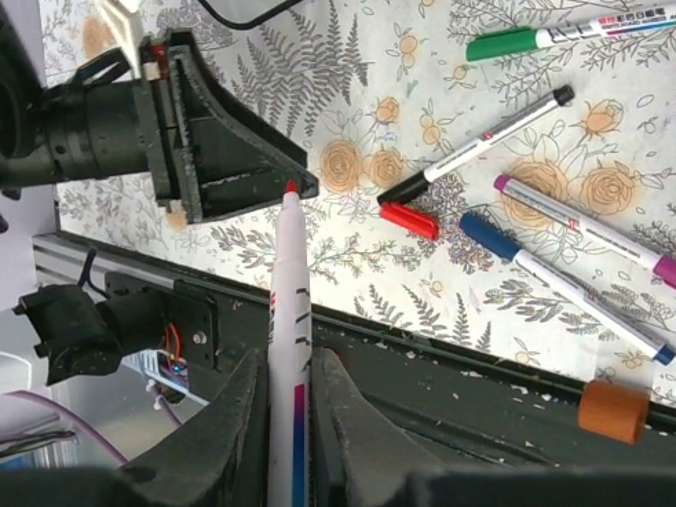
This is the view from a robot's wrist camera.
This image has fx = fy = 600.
- I need to know: is the red-tipped marker near 288,298 over 35 centimetres from the camera? (Y/N)
- N.
- hey which is further back, pixel 616,340 or pixel 298,225
- Pixel 616,340.
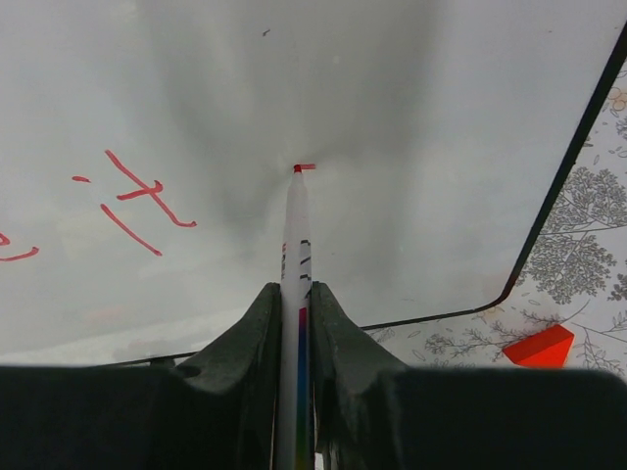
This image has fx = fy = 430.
- I need to know: is pixel 255,250 over 9 centimetres from the camera? (Y/N)
- Y.
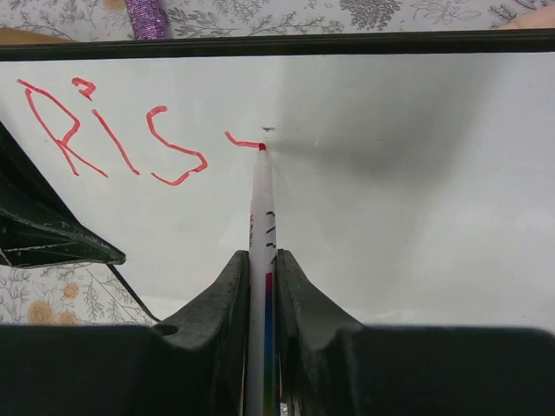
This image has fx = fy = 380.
- I need to know: is the short red stroke near 242,142 over 8 centimetres from the camera? (Y/N)
- Y.
